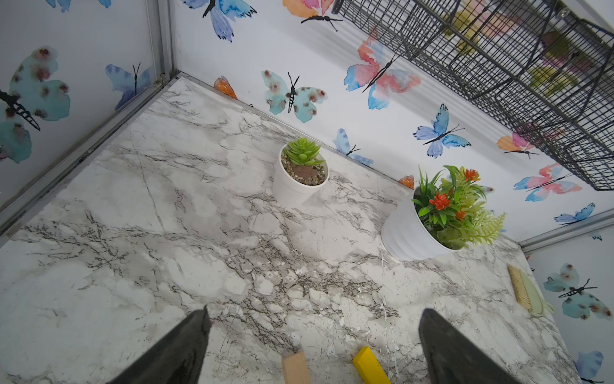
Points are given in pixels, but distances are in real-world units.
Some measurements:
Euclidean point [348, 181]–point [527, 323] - 56.3 centimeters
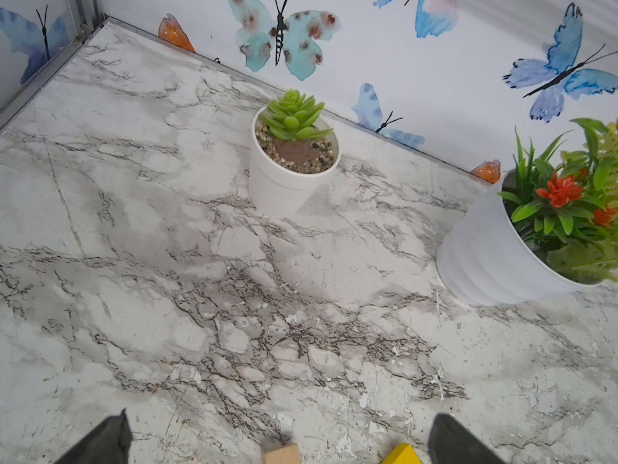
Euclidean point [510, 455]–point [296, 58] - 52.7 centimeters
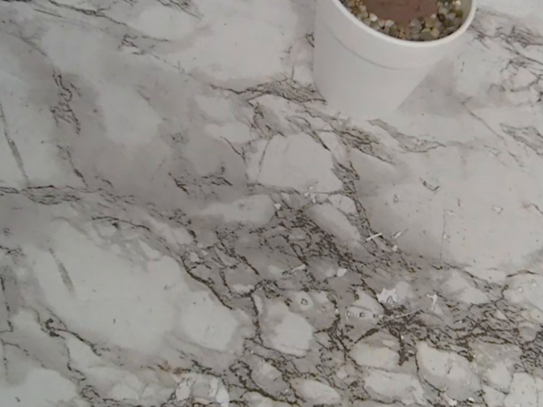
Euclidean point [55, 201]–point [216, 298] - 10.1 centimeters
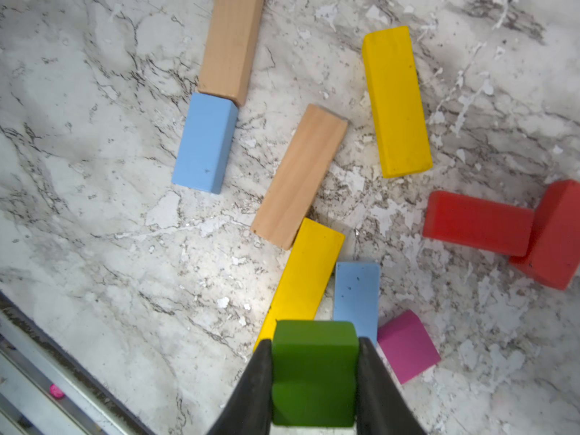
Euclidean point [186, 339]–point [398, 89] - 21.9 centimeters
